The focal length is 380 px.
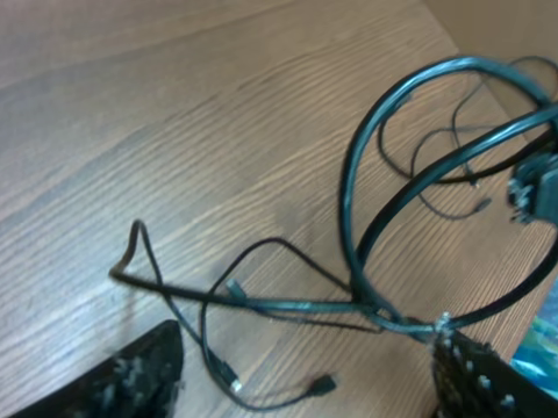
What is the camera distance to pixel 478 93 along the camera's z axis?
0.685 meters

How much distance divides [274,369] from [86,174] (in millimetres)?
285

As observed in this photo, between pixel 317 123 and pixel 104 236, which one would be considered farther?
pixel 317 123

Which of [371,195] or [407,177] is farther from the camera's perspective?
[407,177]

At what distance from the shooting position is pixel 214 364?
392 millimetres

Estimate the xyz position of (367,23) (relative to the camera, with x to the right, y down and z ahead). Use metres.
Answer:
(0.152, -0.317, 0.631)

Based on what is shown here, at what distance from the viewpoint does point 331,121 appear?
21.26 inches

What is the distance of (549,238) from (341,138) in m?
0.439

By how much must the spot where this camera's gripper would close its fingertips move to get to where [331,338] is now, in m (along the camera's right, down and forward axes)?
(0.055, 0.119, 0.348)

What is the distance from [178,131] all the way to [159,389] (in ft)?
1.323

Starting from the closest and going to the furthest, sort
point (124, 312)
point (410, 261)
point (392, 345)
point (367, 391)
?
point (124, 312) < point (367, 391) < point (392, 345) < point (410, 261)

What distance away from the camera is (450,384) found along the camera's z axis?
82 millimetres

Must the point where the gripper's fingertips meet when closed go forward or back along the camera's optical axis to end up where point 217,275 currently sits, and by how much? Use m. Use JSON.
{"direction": "forward", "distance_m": 0.325}

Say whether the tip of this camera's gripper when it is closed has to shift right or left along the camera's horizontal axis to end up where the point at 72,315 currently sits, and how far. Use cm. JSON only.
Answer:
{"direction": "left", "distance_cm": 19.7}

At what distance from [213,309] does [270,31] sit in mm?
394

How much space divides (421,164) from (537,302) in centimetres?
30.0

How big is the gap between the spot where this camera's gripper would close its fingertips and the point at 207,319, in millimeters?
329

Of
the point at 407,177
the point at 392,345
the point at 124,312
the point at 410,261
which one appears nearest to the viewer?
the point at 124,312

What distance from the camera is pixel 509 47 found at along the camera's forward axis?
0.637 m

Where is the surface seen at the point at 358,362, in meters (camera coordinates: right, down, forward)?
(0.096, 0.185, 0.444)

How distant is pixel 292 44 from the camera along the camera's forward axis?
1.829 ft

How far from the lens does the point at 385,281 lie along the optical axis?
1.608 ft

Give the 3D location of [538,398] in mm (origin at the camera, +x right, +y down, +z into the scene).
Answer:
(42, 31, 56)

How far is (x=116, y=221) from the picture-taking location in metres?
0.403

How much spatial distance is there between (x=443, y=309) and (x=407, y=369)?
10.4 cm

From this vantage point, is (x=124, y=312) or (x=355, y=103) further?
(x=355, y=103)

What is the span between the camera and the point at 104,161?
0.417 m
